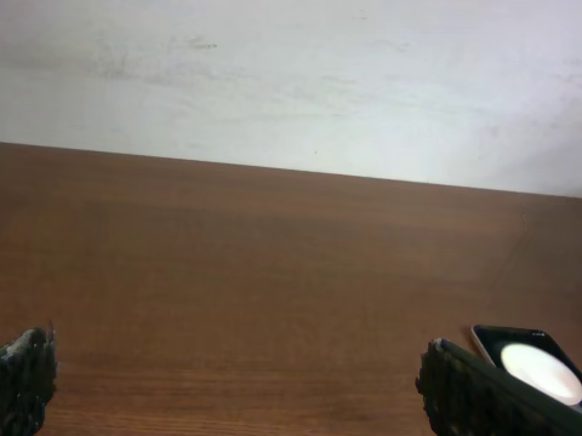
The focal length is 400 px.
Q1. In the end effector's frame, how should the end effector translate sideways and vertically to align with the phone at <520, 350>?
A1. 23.8 centimetres right and 17.8 centimetres down

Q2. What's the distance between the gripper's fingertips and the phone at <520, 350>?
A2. 34.8 centimetres

